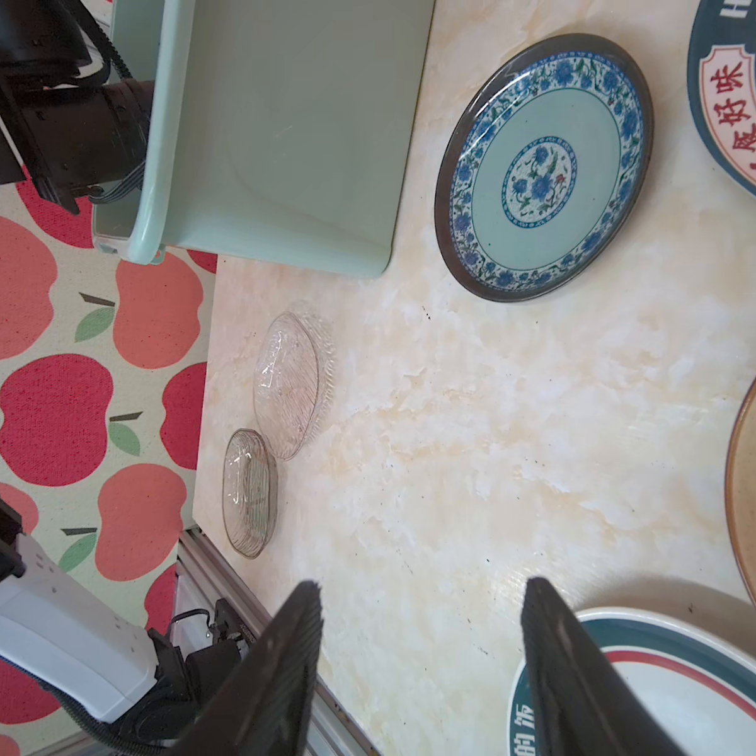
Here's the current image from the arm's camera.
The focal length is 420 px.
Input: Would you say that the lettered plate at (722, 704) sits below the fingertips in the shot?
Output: Yes.
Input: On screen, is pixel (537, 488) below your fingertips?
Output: No.
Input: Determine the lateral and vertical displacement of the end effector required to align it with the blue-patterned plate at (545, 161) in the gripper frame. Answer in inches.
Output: Move 3.3 inches to the right and 2.8 inches up.
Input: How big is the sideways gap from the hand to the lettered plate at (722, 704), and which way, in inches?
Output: Estimate: 5.5 inches to the right.
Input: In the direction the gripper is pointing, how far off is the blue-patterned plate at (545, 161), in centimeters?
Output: Approximately 23.3 centimeters.
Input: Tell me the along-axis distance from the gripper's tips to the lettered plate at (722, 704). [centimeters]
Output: The lettered plate at (722, 704): 4.4 centimeters.
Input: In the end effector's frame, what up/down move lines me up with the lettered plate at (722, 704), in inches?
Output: The gripper's vertical error to the lettered plate at (722, 704), expressed in its own frame, is 5.3 inches down.
